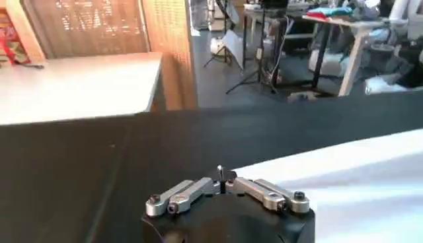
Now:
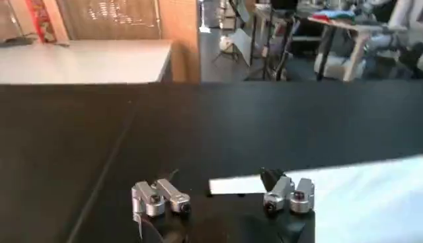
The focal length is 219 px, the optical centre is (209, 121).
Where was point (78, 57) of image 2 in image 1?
[53, 81]
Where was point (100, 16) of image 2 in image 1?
[79, 27]
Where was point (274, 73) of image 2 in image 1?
[270, 75]
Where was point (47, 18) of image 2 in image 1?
[15, 37]
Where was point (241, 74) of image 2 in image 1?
[235, 77]
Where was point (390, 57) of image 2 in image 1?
[385, 51]
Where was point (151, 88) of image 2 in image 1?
[139, 120]
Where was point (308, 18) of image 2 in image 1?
[303, 16]
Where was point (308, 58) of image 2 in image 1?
[301, 55]
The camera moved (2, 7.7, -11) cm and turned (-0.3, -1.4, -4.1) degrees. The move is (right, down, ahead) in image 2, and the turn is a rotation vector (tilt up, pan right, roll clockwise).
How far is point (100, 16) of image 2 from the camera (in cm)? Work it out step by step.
In image 1: (79, 27)
Lens distortion: small
Corrected for the turn = (79, 27) rotated by (0.3, 1.4, 4.1) degrees = (93, 18)
Parallax in x = 93 - 100 = -7 px, too small to triangulate
Depth ≈ 118.2 cm
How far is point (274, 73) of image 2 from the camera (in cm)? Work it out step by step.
In image 1: (270, 75)
Lens distortion: small
Corrected for the turn = (270, 75) rotated by (0.3, 1.4, 4.1) degrees = (279, 78)
Parallax in x = 279 - 274 = 5 px, too small to triangulate
Depth ≈ 256.1 cm
